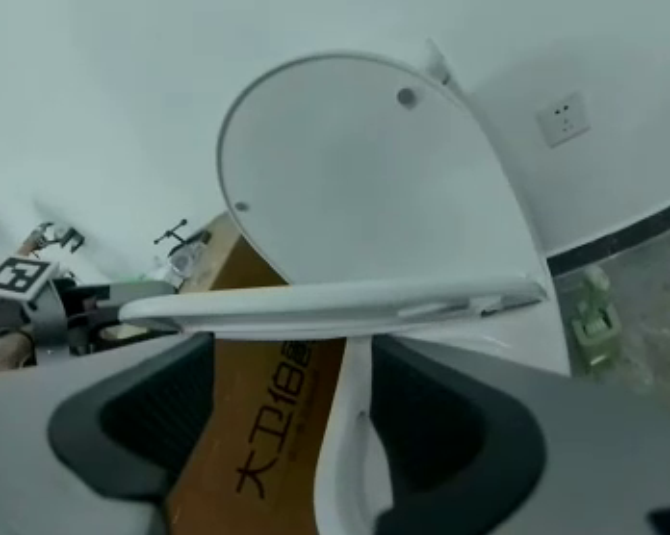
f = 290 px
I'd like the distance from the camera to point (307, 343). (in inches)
24.8 in
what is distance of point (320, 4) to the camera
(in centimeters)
32.6 cm
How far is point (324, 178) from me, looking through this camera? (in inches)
12.8 in
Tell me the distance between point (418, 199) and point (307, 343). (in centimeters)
42.2 cm
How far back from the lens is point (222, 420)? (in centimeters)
45.8 cm
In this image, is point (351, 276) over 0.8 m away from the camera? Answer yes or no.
no
